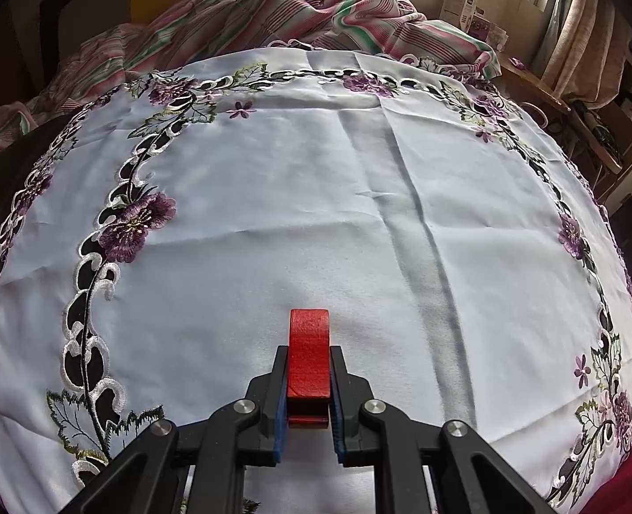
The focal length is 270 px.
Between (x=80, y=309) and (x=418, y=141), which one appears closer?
(x=80, y=309)

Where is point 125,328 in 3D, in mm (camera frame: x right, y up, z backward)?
(-107, -38, -121)

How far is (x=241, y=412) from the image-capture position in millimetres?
70

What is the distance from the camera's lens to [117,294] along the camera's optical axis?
0.131 metres

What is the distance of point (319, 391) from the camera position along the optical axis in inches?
3.46

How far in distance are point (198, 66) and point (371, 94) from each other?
0.783 feet

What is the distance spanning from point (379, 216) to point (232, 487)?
16.4cm

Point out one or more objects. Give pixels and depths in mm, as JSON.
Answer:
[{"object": "flat red block", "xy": [308, 362], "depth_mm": 95}, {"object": "white embroidered tablecloth", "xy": [314, 219], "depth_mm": 167}]

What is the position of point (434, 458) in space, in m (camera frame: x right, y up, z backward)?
(0.035, -0.057, -0.057)

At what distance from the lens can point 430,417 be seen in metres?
0.111

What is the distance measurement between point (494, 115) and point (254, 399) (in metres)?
0.433

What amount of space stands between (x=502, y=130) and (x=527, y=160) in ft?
0.188

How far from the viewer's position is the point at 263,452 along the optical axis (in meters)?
0.059

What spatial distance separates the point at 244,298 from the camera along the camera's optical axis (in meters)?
0.138

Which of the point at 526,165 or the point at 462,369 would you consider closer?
the point at 462,369

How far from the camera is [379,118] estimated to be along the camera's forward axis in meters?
0.234

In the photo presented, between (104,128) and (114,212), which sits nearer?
(114,212)

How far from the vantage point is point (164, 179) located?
0.180m
